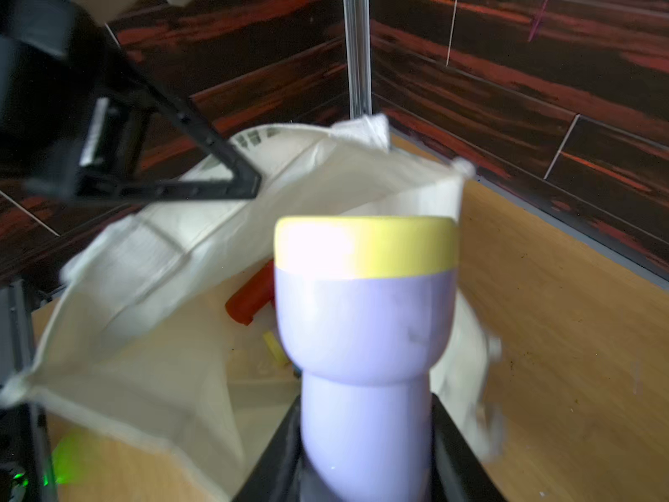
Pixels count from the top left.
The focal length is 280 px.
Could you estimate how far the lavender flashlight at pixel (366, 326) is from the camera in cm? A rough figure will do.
6 centimetres.
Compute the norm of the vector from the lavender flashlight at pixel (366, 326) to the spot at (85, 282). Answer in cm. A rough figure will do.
16 centimetres.
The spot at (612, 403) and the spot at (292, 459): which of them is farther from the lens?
The spot at (612, 403).
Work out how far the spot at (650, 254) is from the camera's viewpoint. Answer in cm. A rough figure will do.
38 centimetres.
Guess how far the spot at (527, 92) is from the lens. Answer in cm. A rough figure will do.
41 centimetres.
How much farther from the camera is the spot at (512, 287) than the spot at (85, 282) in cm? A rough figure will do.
24 centimetres.
